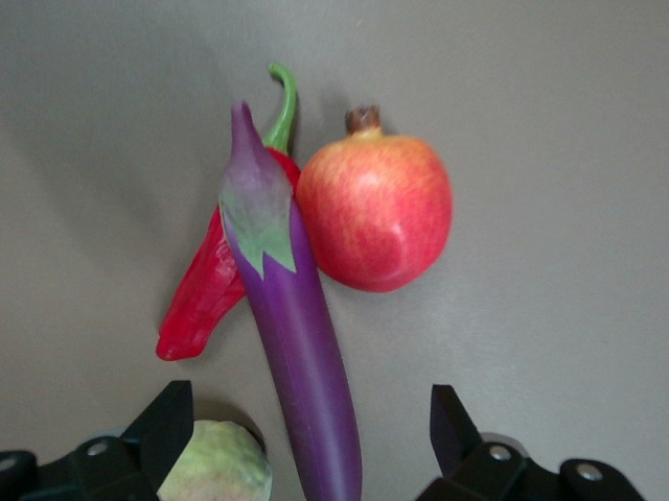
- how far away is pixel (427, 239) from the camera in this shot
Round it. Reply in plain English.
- In camera coordinates, pixel (427, 239) has a depth of 7 inches.
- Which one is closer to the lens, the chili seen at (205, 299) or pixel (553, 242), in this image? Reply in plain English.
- Looking at the chili seen at (205, 299) and pixel (553, 242), what sits nearer the lens is the chili seen at (205, 299).
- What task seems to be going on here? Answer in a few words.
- Picking up fruit and vegetables
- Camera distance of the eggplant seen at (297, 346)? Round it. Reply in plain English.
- The camera sees the eggplant seen at (297, 346) at a depth of 7 inches.
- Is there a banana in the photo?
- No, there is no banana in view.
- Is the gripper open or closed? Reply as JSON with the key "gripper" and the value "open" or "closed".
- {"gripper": "open"}
